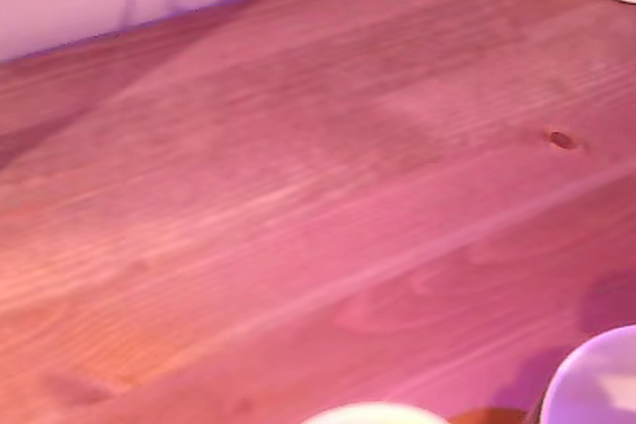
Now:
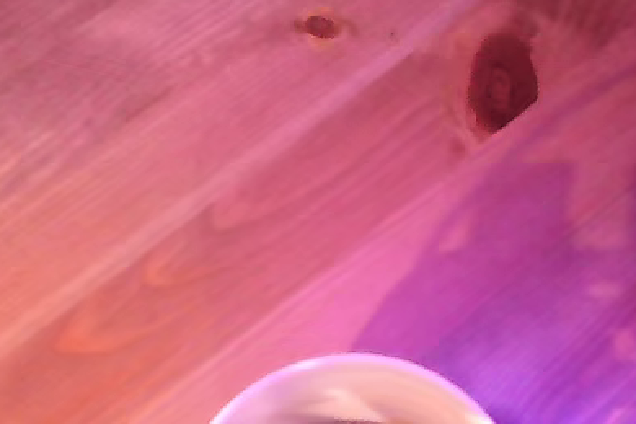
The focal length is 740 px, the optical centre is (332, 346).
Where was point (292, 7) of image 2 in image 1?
[540, 122]
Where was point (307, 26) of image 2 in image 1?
[551, 138]
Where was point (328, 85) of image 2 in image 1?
[566, 181]
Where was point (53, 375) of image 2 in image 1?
[331, 342]
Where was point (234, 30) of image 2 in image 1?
[494, 127]
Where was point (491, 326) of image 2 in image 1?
out of view
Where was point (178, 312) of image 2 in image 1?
[437, 317]
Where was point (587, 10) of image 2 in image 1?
out of view
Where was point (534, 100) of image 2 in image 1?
out of view
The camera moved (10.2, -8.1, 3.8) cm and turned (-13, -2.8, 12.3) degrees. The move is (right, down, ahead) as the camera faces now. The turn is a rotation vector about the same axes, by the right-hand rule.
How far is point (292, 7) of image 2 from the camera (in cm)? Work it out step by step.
Match in image 1: (540, 122)
Lens distortion: small
Without the rotation = (540, 122) rotated by (13, 2.8, -12.3) degrees = (526, -133)
Parallax in x = 526 - 292 = 234 px
Pixels from centre = 526 - 332 = 194 px
Depth = (focal length · move right - pixels from centre · move ahead) / parallax = (740 · 10.2 - 194 · 3.8) / 234 = (7548 - 737.2) / 234 = 6810.8 / 234 = 29.1 cm
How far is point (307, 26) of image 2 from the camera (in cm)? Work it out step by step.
Match in image 1: (551, 138)
Lens distortion: small
Without the rotation = (551, 138) rotated by (13, 2.8, -12.3) degrees = (541, -117)
Parallax in x = 541 - 307 = 234 px
Pixels from centre = 541 - 332 = 209 px
Depth = (focal length · move right - pixels from centre · move ahead) / parallax = (740 · 10.2 - 209 · 3.8) / 234 = (7548 - 794.2) / 234 = 6753.8 / 234 = 28.9 cm
